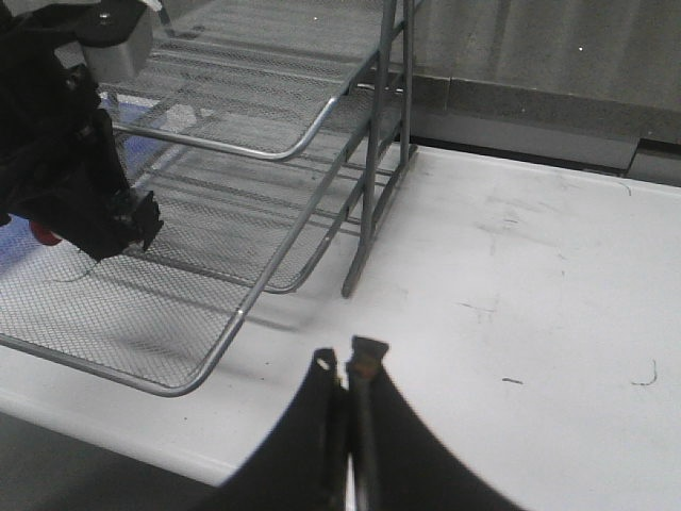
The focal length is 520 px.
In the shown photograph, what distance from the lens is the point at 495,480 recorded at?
0.334 metres

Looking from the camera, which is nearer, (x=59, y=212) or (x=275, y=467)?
(x=275, y=467)

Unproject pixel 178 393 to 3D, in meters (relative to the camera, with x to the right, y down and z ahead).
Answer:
(-0.090, 0.080, 0.283)

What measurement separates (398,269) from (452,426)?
16.1cm

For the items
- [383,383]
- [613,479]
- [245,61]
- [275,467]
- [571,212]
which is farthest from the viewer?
[571,212]

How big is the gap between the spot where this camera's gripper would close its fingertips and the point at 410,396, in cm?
28.0

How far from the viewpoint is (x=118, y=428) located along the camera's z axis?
1.189 feet

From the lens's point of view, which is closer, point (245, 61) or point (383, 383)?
point (383, 383)

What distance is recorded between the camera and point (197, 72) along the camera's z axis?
1.496 ft

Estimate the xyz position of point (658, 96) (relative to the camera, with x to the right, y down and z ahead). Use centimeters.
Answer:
(32.8, -15.5, 55.0)

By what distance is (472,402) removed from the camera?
1.236ft

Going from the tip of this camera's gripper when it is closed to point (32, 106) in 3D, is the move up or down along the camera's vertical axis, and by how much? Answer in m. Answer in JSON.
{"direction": "up", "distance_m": 0.100}

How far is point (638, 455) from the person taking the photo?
1.136ft

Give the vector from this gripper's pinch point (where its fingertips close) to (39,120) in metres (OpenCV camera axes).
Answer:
(-0.155, -0.095, 0.150)

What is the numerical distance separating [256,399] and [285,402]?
0.070 ft

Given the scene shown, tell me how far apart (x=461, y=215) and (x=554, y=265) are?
0.107m

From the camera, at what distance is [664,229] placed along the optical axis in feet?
1.729

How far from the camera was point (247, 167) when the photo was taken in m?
0.598

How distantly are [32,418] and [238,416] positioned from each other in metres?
0.148

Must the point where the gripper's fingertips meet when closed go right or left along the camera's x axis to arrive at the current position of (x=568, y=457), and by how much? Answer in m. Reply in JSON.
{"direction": "right", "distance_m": 0.147}

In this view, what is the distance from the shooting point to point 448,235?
0.523 meters

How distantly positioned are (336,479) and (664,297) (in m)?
0.471

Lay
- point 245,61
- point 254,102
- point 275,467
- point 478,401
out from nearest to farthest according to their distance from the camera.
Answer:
1. point 275,467
2. point 478,401
3. point 254,102
4. point 245,61

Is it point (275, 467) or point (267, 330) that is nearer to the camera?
point (275, 467)

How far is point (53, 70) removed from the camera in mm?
265

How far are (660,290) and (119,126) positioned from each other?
1.521ft

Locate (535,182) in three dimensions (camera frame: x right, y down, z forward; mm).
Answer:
(216, -70, 591)
